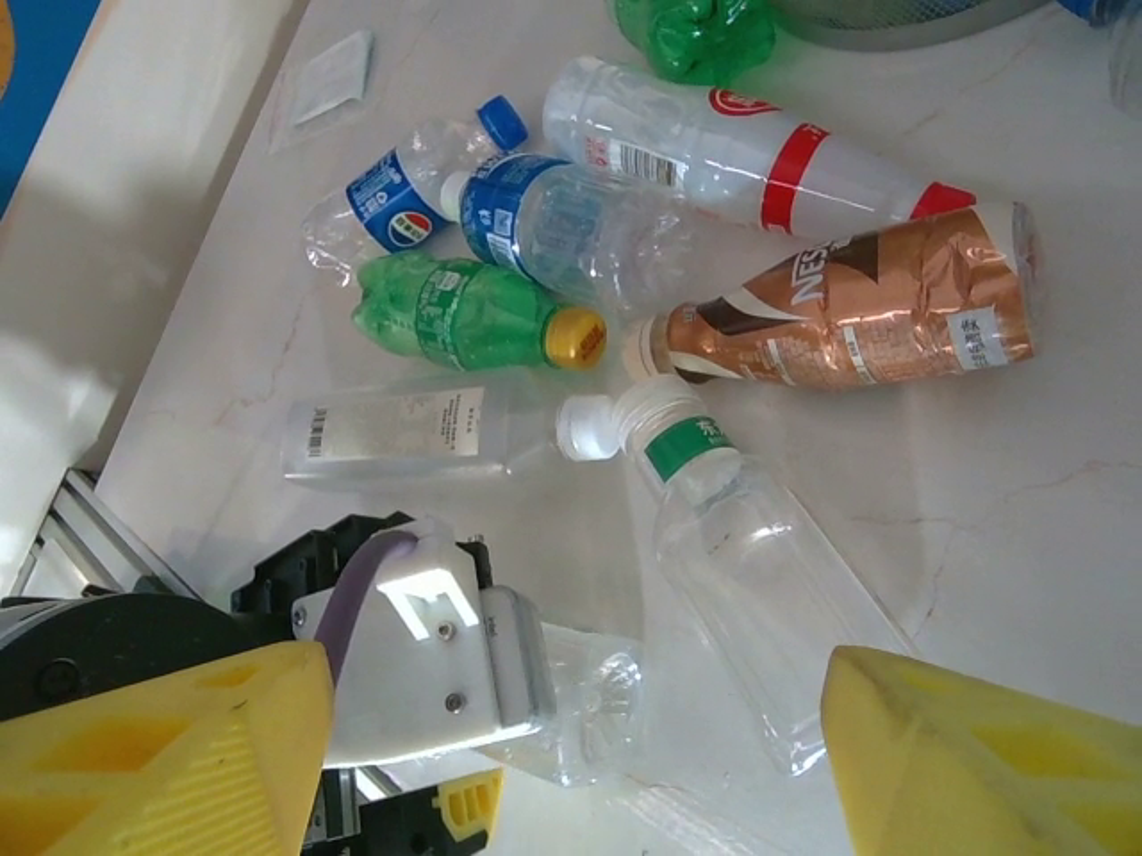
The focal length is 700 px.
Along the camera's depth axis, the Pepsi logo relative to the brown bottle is farther.
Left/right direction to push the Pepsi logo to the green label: right.
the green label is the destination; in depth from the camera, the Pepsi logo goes closer
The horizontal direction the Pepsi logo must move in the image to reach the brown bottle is right.
